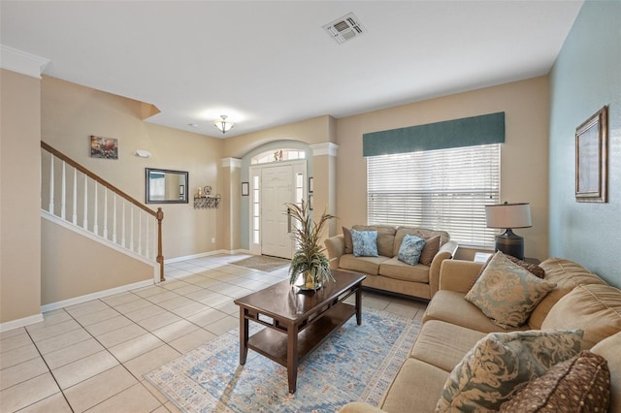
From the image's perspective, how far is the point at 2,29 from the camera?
2371mm

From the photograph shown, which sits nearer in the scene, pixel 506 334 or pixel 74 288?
pixel 506 334

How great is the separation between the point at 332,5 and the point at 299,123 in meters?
3.04

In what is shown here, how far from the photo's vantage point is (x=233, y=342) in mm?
2406

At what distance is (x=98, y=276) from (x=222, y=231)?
3.10 m

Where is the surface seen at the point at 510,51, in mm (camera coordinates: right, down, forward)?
(2116, -1634, 2730)

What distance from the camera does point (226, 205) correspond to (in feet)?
21.2

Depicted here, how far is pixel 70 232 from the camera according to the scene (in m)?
3.27

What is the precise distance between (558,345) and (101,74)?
465 cm

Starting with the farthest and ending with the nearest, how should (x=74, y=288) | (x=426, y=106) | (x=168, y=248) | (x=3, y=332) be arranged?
(x=168, y=248) → (x=426, y=106) → (x=74, y=288) → (x=3, y=332)

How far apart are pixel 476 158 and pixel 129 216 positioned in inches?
228

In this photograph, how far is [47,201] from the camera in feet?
12.3

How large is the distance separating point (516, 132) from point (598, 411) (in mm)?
3689

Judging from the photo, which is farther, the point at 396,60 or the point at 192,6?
the point at 396,60

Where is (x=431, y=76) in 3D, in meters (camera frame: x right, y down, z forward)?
(1.52, -1.65, 3.26)

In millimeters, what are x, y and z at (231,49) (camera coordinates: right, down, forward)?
(-824, -1632, 2693)

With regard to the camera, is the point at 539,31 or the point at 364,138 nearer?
the point at 539,31

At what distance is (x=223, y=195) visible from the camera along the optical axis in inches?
257

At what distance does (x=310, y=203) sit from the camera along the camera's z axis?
5.22m

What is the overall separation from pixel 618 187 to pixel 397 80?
2.51 meters

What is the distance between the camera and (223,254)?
6273mm

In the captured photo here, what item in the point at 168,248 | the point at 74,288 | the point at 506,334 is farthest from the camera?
the point at 168,248

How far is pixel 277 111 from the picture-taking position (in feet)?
14.9
